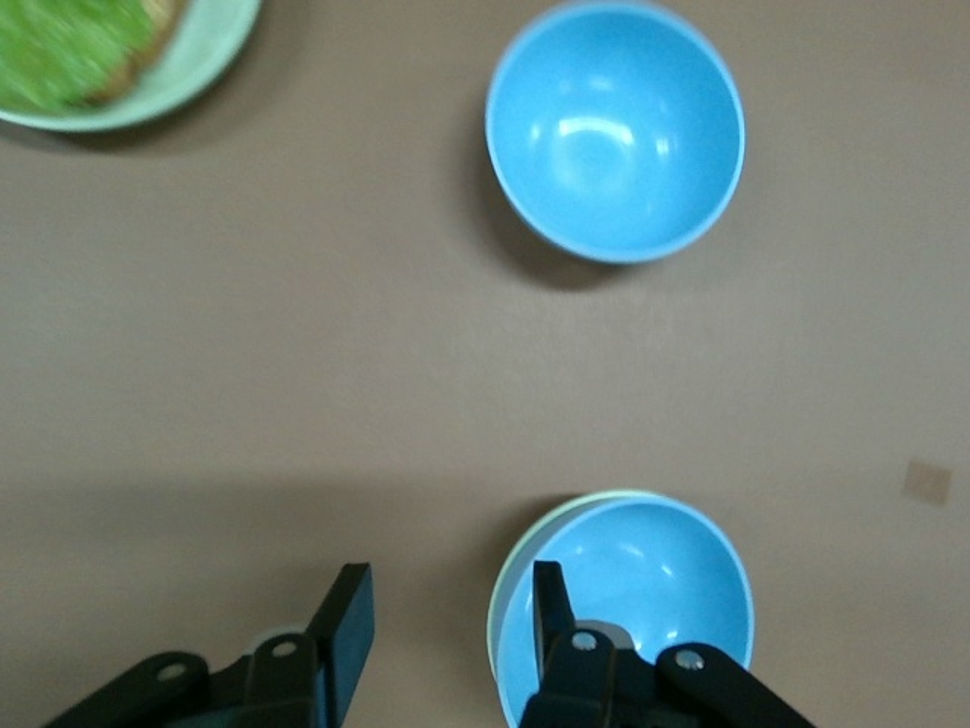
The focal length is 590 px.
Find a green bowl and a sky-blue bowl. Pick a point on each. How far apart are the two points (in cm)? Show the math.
Green bowl: at (214, 31), depth ≈ 32.2 cm
Sky-blue bowl: at (614, 117), depth ≈ 33.7 cm
Difference in the image plane ≈ 22.8 cm
Depth difference = 33.7 - 32.2 = 1.5 cm
Total distance = sqrt(difference in the image plane^2 + depth difference^2) = sqrt(22.8^2 + 1.5^2) = 22.8 cm
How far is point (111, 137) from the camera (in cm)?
32.5
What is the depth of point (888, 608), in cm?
35.7
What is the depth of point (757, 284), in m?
0.36
